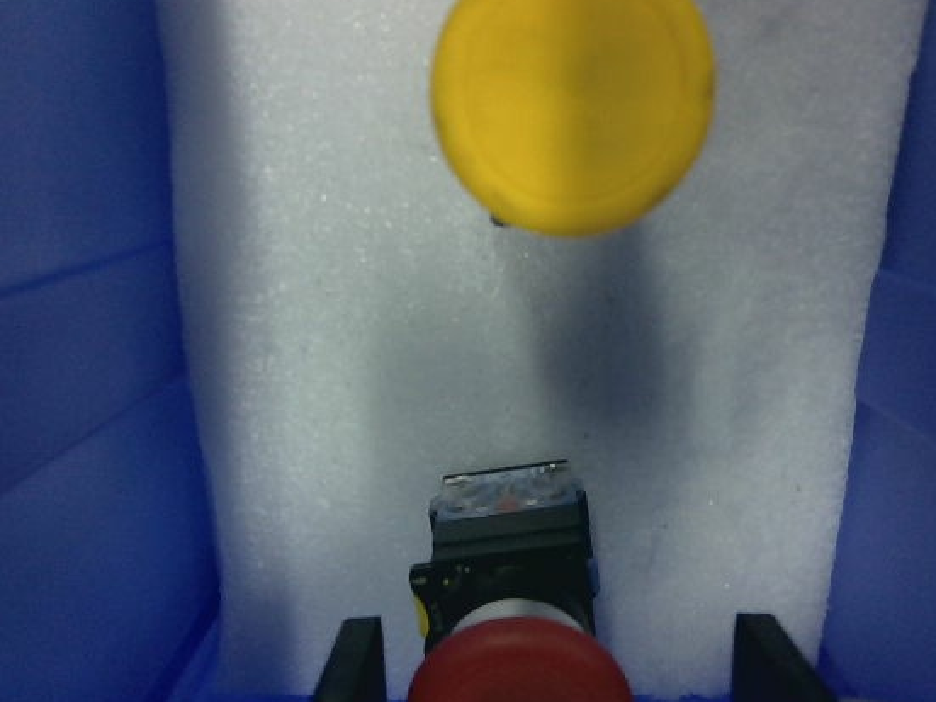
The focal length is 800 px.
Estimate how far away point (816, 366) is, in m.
0.20
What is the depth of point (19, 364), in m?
0.15
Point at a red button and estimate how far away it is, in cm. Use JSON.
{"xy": [517, 696], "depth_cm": 14.4}
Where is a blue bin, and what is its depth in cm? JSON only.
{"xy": [84, 616], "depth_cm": 17.4}
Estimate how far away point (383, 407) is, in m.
0.21
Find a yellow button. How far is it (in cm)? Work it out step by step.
Position in the image: (575, 70)
Edge pixels: (432, 97), (712, 97)
Size in pixels = 712 − 432 = 280 px
Real size ≈ 3.7 cm
Distance from the camera = focal length × real size / size in pixels = 800 × 3.7 / 280 = 10.6 cm
